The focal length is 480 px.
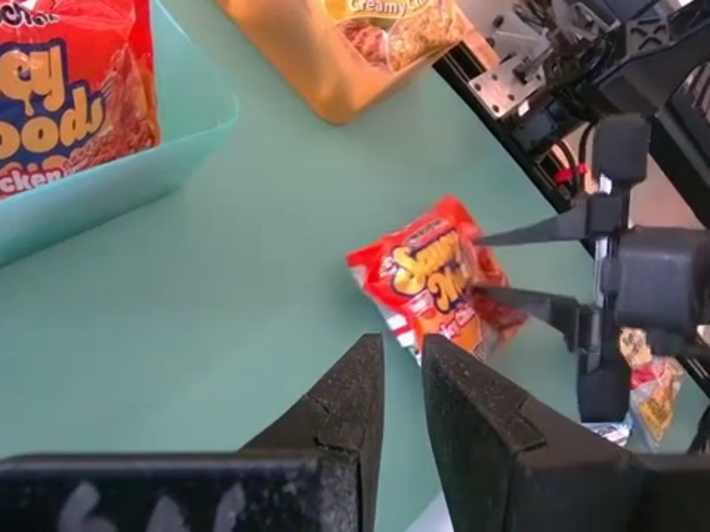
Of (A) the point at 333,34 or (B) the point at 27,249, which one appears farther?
(A) the point at 333,34

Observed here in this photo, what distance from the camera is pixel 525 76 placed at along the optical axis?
1.963 feet

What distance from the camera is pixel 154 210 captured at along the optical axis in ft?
0.898

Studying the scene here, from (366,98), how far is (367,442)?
0.338 metres

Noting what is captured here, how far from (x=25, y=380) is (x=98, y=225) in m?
0.084

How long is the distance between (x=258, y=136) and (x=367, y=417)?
1.001 ft

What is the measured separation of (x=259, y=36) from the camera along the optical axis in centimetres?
37.6

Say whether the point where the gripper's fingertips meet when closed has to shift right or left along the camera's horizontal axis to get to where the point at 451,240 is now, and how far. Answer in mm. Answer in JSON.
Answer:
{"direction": "right", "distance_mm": 56}

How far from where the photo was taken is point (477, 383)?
78 mm

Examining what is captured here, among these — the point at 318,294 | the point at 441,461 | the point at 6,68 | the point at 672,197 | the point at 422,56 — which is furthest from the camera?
the point at 672,197

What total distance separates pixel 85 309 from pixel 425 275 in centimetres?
19.2

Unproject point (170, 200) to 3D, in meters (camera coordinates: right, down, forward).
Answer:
(-0.108, -0.039, 0.283)

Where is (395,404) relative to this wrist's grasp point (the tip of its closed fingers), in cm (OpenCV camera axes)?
(1.5, 6.9, 19.7)

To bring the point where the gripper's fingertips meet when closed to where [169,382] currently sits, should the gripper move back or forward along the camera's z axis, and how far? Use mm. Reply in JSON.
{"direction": "forward", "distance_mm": 129}

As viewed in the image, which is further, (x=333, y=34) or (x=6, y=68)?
(x=333, y=34)

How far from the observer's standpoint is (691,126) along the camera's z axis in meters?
0.778

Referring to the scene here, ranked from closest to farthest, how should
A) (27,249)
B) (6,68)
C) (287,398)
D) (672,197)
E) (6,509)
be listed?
1. (6,509)
2. (6,68)
3. (27,249)
4. (287,398)
5. (672,197)

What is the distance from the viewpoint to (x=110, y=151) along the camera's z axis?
0.229 metres

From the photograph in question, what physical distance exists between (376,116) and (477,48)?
233 mm

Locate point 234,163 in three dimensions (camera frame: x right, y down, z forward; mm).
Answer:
(-80, -68, 320)

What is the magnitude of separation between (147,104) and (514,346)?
317 mm

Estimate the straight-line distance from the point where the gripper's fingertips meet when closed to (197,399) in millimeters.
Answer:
167

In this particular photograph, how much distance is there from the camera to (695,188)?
32.30 inches

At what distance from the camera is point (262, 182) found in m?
0.326

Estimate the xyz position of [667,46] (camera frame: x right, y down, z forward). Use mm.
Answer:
(259, -182, 391)

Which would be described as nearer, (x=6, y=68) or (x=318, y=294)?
(x=6, y=68)

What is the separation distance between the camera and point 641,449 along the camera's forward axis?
39.9 centimetres
